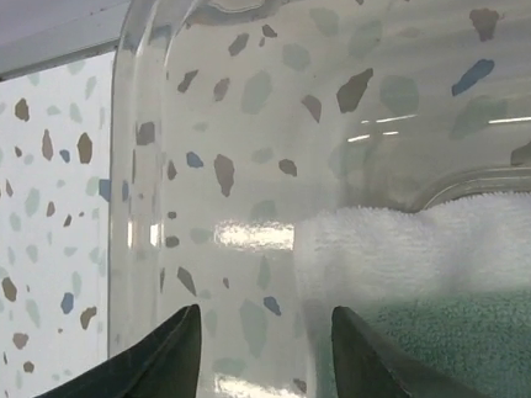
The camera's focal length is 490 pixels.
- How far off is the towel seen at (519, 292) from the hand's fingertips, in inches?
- Approximately 2.9 inches.
